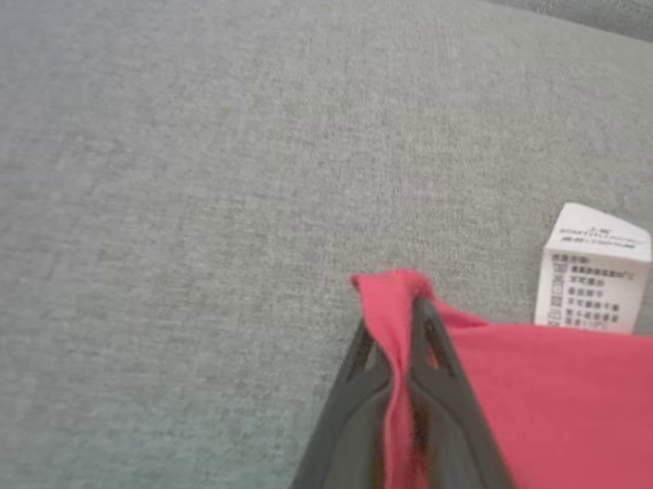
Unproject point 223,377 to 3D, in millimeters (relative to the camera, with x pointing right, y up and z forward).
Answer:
(-22, -29, 101)

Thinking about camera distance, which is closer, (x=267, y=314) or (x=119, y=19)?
(x=267, y=314)

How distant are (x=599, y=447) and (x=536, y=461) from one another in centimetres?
1.7

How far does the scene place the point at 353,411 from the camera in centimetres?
7.1

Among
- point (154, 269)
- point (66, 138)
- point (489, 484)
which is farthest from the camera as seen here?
point (66, 138)

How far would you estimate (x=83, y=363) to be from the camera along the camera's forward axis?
0.103m

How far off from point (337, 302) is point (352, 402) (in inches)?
1.58

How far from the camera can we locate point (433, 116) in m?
0.156

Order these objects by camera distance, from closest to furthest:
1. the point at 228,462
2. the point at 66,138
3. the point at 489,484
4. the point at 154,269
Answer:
the point at 489,484
the point at 228,462
the point at 154,269
the point at 66,138

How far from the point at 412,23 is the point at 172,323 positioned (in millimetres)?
162

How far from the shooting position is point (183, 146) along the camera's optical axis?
5.56 inches

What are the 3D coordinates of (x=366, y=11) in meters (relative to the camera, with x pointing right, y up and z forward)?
(0.018, 0.101, 0.200)

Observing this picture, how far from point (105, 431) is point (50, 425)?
0.011 meters

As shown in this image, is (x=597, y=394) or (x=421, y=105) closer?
(x=597, y=394)

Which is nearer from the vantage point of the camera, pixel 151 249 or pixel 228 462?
pixel 228 462

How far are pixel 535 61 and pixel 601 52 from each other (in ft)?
0.154

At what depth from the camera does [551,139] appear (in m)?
0.153

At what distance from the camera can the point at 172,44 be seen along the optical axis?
0.567 ft

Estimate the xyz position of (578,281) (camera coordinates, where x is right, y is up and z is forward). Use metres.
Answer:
(0.066, -0.009, 0.108)

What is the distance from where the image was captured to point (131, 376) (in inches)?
3.97

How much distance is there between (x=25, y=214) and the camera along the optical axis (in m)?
0.125

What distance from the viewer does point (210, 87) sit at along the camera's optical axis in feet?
0.520

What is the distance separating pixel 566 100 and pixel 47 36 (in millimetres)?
191
